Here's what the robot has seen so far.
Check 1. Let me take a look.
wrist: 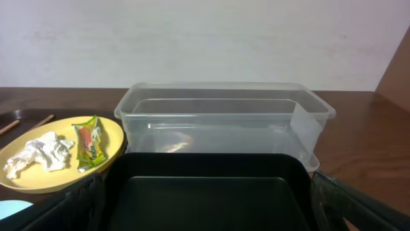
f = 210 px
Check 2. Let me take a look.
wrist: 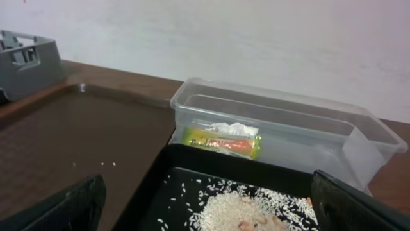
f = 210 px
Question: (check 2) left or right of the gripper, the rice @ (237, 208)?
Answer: Right.

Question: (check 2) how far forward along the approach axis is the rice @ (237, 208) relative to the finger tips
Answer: 12.4 centimetres.

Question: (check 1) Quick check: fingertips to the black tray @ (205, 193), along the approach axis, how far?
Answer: 14.7 centimetres.

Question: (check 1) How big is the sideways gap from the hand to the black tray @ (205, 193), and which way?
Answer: Right 0.2 centimetres.

